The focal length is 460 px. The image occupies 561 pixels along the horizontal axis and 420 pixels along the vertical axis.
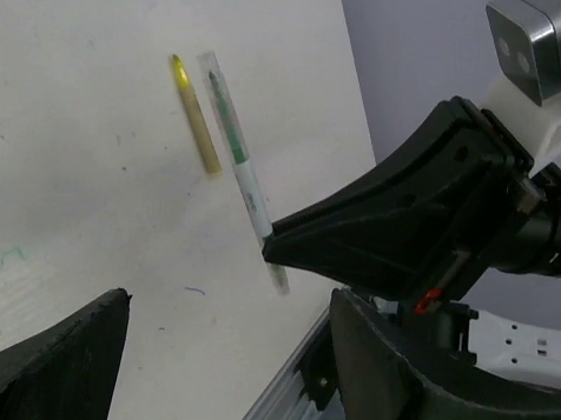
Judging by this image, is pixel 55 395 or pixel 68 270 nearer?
pixel 55 395

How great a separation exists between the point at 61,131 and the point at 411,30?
21.91 inches

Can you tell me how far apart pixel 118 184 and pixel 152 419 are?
0.171 m

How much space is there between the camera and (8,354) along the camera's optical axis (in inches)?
3.42

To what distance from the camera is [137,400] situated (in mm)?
313

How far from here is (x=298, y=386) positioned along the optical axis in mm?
488

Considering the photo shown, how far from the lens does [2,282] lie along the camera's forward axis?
0.243m

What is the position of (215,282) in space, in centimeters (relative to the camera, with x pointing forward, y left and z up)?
(39.1, 5.6, -6.3)

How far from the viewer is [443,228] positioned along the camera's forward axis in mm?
228

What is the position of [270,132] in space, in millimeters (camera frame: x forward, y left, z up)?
(480, 11, 81)

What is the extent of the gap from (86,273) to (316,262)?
149 millimetres

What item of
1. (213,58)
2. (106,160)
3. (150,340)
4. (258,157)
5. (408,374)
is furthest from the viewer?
(258,157)

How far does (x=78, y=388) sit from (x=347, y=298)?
2.89 inches

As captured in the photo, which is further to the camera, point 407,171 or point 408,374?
point 407,171

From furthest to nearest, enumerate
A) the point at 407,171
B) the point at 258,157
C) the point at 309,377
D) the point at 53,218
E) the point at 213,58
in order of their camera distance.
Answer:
the point at 309,377 > the point at 258,157 > the point at 213,58 > the point at 53,218 > the point at 407,171

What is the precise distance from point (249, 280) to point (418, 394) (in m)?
0.363

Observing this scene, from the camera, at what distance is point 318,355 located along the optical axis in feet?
1.678

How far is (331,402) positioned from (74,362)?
1.614ft

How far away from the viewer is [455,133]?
228 millimetres

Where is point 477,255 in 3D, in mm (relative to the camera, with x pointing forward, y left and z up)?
(225, -95, -22)

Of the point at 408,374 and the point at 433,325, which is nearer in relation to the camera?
the point at 408,374

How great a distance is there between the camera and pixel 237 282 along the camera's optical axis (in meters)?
0.417

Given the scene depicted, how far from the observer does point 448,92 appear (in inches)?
27.05
